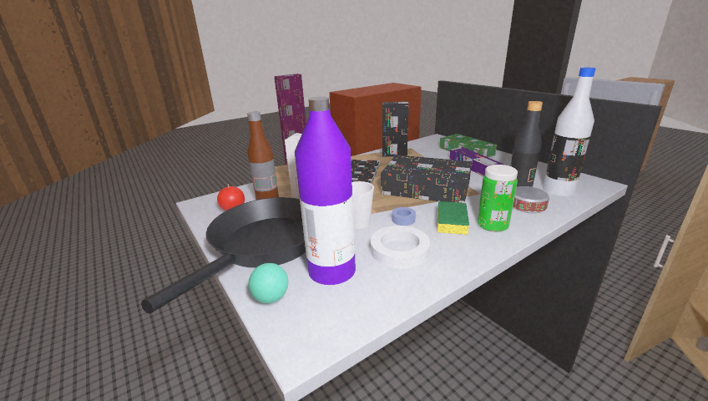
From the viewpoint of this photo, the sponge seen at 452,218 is 75.4 cm away.
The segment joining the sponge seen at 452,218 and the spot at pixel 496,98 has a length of 62.7 cm.
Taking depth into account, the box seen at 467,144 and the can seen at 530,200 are 41.1 cm apart.
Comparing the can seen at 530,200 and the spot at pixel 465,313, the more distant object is the spot at pixel 465,313.
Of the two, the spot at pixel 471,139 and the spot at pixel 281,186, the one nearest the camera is the spot at pixel 281,186.
